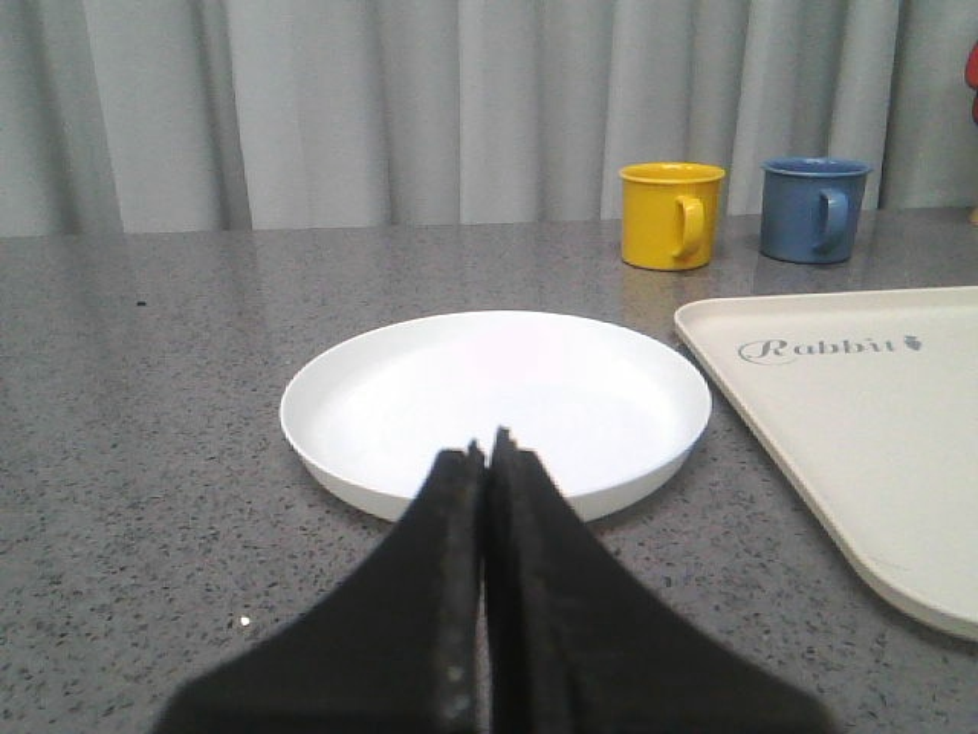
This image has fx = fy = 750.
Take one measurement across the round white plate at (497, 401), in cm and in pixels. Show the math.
Real size ≈ 17.6 cm
Edge pixels: (278, 415), (711, 415)
Apparent size = 711 - 278 = 433 px
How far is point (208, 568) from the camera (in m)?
0.251
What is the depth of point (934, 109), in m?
0.703
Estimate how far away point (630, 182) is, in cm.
54.6
